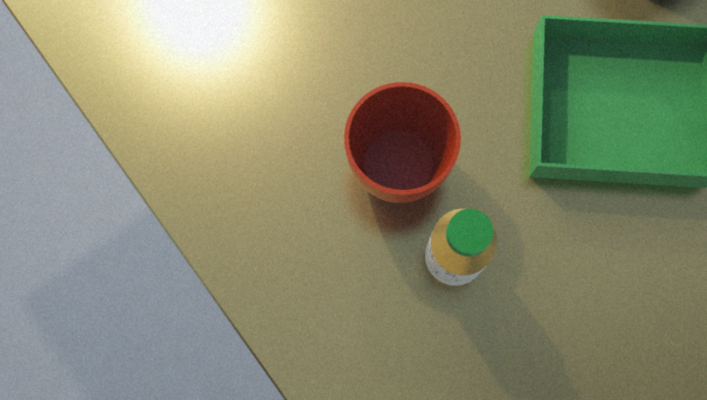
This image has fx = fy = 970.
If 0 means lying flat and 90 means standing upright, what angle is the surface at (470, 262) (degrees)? 68
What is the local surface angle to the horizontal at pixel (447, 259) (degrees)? 68
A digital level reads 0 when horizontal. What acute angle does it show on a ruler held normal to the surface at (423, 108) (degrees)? 7
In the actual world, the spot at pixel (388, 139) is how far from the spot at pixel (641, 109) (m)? 0.203
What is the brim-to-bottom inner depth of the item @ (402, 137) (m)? 0.076
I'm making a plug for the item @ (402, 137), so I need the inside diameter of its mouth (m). 0.076
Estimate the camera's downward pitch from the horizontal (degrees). 78
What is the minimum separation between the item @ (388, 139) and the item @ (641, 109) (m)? 0.066
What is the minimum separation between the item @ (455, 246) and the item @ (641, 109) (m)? 0.067
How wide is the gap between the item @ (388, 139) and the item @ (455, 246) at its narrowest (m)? 0.021
